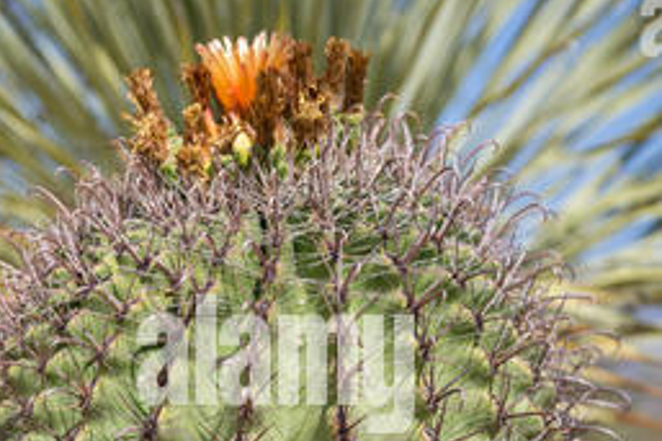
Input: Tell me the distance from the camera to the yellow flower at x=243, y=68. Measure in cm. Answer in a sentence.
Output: Along the camera's viewing axis, the yellow flower at x=243, y=68 is 141 centimetres out.
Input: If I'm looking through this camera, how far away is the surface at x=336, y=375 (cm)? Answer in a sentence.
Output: The surface at x=336, y=375 is at a depth of 126 centimetres.
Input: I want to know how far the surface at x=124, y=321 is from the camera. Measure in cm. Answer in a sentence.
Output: The distance from the camera to the surface at x=124, y=321 is 128 centimetres.
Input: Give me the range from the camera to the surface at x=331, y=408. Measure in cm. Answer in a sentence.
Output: The scene depth at the surface at x=331, y=408 is 126 centimetres.
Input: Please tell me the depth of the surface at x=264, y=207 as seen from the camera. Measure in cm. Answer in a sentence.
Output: The distance from the camera to the surface at x=264, y=207 comes out to 130 centimetres.
